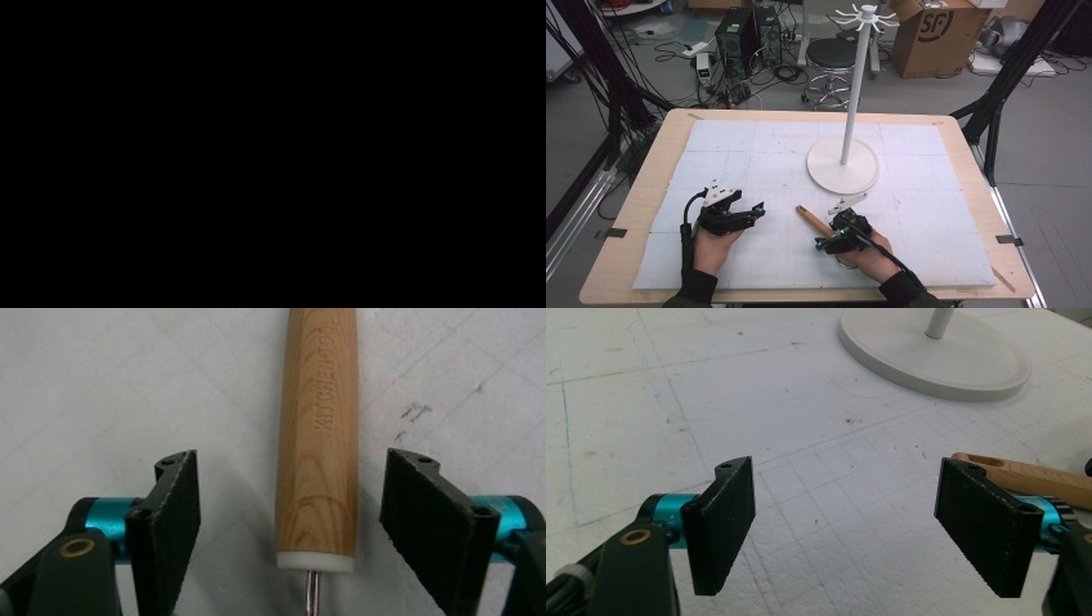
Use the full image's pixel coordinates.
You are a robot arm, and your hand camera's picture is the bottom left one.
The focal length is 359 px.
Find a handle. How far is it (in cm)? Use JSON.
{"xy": [318, 420], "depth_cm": 10.1}
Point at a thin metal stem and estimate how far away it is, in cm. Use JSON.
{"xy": [310, 602], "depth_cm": 9.7}
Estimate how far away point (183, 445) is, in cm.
12.5
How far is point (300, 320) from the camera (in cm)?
11.6
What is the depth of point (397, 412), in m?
0.11
